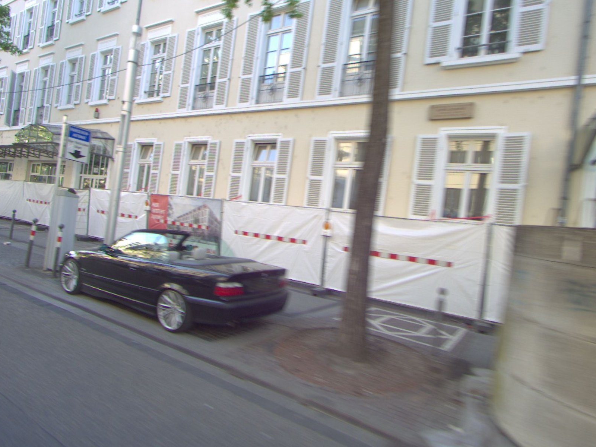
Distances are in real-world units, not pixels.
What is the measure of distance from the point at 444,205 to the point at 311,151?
12.5 feet

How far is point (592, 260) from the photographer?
2.61 metres

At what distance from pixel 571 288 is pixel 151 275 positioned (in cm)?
491

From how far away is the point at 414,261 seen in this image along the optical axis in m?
7.51

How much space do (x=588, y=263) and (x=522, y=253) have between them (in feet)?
2.08

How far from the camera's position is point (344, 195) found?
32.2 feet

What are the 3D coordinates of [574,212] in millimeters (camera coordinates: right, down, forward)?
(5302, -198, 6817)

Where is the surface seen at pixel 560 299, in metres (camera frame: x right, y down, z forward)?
(2.07, 0.57, 2.80)

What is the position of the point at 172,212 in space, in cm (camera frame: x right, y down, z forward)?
(-401, -35, 1199)

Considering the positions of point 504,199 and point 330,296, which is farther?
point 330,296

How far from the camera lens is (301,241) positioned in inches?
358

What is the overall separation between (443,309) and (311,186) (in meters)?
5.83

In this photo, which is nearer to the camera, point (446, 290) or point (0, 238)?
point (446, 290)

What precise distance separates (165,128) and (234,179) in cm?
417

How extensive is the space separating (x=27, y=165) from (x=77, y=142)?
1493 centimetres

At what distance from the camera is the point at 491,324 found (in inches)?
268

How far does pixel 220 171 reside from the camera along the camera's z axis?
1212cm

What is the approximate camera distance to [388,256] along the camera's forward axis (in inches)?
307

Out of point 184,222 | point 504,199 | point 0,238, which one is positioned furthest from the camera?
point 0,238

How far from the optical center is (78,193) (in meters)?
15.1

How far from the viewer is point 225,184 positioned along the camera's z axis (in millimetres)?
12014

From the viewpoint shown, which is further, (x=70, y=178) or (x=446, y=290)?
(x=70, y=178)

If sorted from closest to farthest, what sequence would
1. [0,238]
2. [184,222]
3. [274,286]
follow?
1. [274,286]
2. [184,222]
3. [0,238]
